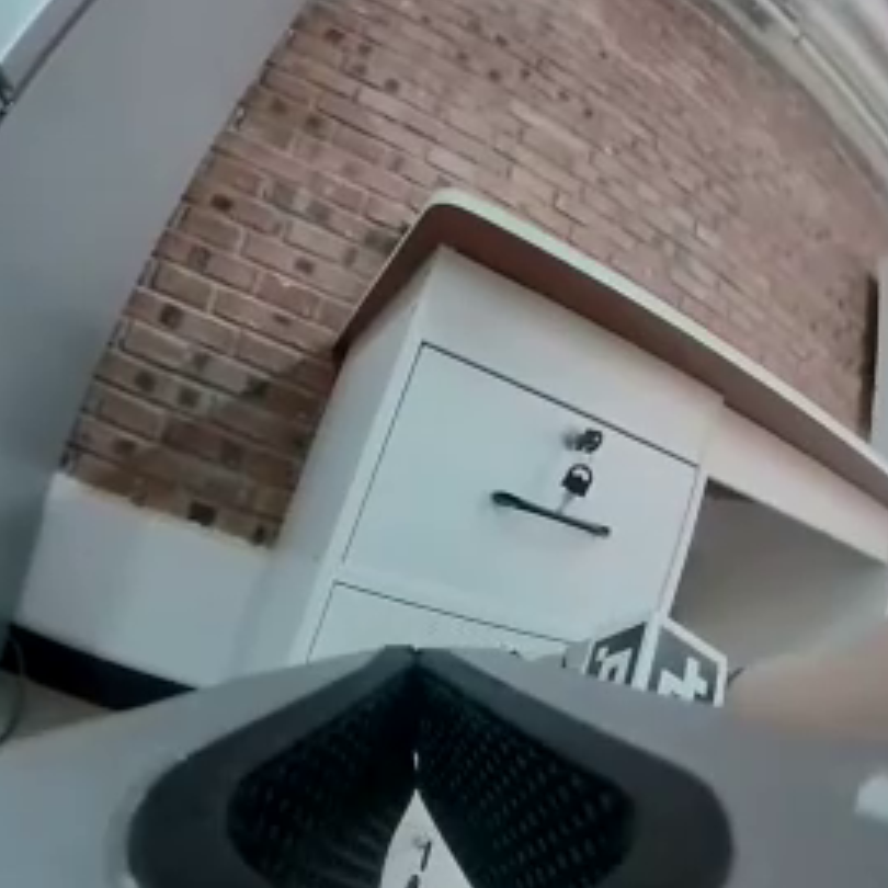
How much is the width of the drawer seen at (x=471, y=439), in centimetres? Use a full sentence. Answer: The width of the drawer seen at (x=471, y=439) is 18.4 centimetres.
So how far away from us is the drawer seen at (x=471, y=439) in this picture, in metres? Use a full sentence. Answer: The distance between the lens and the drawer seen at (x=471, y=439) is 0.382 metres.
